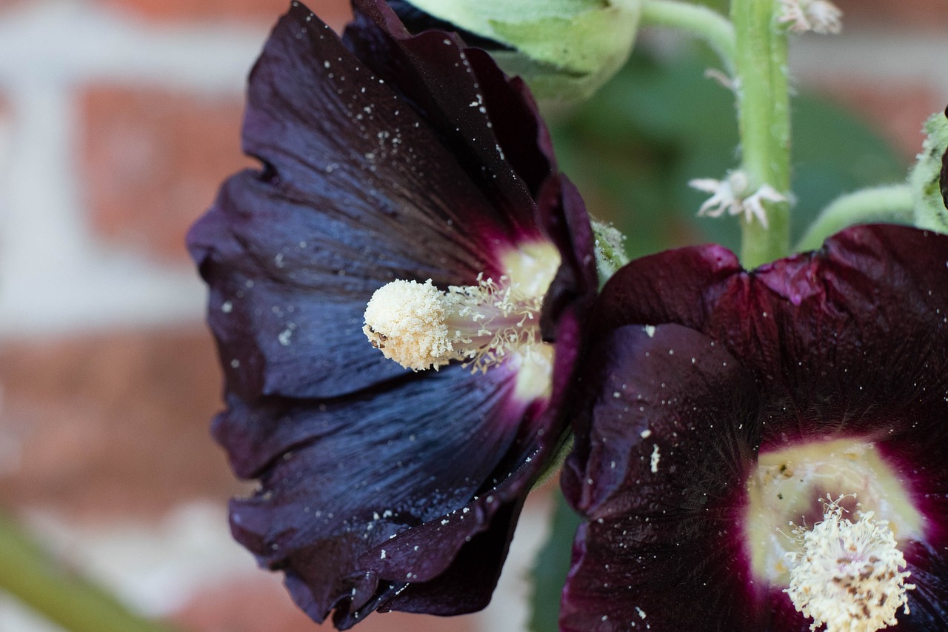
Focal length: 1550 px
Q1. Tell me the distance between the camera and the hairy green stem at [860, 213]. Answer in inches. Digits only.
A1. 9.5

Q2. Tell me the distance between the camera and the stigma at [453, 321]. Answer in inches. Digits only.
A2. 9.8

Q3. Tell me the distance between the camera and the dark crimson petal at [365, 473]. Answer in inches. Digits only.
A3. 9.7

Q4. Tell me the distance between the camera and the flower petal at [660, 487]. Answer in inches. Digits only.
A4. 7.8

